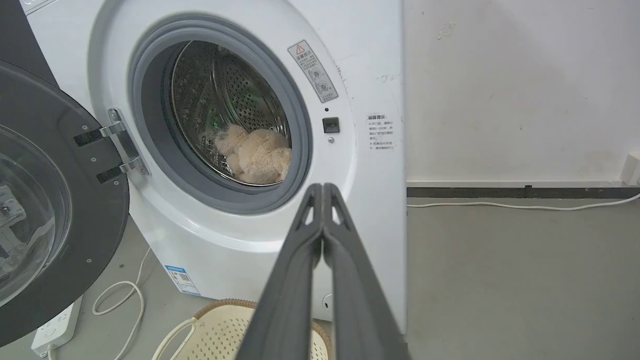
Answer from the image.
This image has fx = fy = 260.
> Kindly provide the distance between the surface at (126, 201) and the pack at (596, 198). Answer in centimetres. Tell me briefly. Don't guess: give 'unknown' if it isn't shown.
unknown
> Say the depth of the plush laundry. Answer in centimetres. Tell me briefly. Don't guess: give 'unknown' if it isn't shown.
Depth: 53.7 cm.
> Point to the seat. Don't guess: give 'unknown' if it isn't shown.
unknown
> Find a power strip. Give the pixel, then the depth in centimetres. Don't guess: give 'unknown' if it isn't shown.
(52, 332), 67.1 cm
